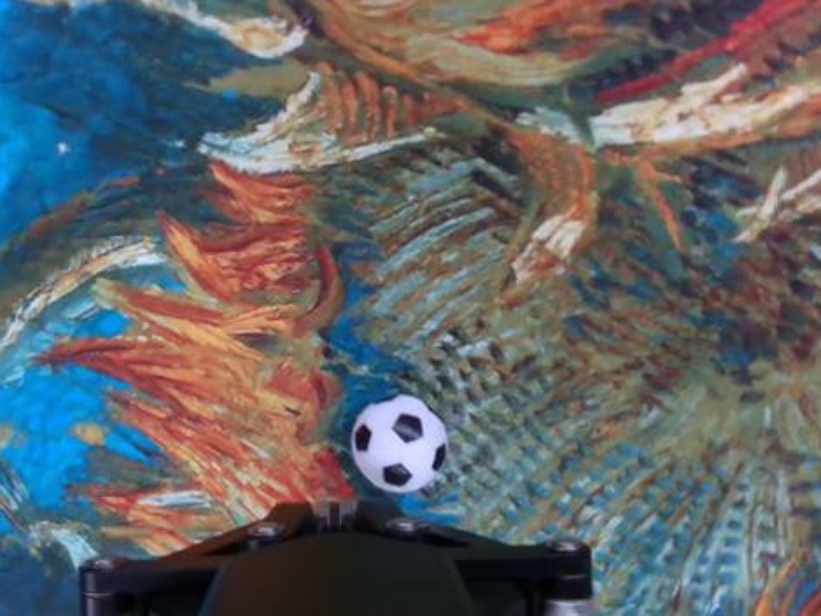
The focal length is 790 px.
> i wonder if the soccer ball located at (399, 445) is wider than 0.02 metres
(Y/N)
Y.
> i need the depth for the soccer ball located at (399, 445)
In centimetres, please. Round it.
It's 28 centimetres away.
